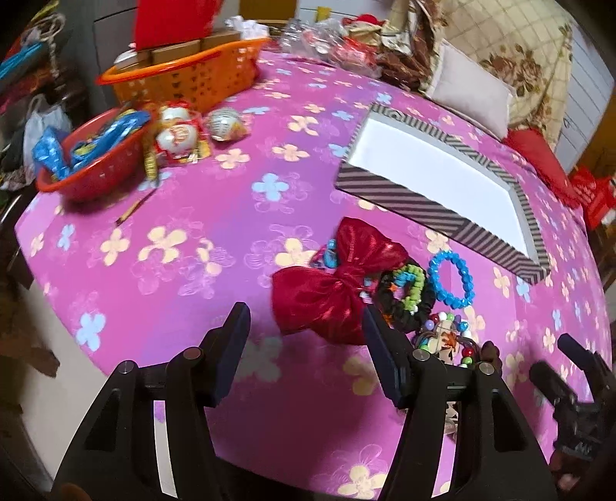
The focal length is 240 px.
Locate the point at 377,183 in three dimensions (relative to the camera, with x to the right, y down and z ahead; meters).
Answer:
(0.072, -0.069, 0.222)

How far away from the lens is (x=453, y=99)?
2.116 feet

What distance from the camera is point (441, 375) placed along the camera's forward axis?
0.201 ft

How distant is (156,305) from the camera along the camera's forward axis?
6.25 inches

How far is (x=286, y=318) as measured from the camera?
0.15 m

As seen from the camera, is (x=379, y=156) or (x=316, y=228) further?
(x=379, y=156)

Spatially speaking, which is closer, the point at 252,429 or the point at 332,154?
the point at 252,429

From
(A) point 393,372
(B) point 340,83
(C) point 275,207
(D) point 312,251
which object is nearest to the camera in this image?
(A) point 393,372

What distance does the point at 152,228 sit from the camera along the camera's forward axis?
0.642ft

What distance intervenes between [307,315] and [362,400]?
0.08m

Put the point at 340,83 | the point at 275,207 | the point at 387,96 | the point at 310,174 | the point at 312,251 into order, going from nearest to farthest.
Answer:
the point at 312,251, the point at 275,207, the point at 310,174, the point at 387,96, the point at 340,83

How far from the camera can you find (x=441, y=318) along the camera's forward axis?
176 mm

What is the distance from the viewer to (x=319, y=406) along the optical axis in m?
0.14

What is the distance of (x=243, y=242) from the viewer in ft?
0.66

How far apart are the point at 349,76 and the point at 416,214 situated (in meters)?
0.58

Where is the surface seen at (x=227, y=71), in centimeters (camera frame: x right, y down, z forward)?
(-13.6, -31.9, 31.3)

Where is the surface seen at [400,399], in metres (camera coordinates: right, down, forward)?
(0.031, 0.047, 0.061)

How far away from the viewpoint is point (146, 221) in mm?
199

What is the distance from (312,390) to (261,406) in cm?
3.6

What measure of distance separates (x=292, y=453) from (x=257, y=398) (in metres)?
0.05

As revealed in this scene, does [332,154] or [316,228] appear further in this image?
[332,154]

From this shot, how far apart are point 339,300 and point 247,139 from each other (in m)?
0.24

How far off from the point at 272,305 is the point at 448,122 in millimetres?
636
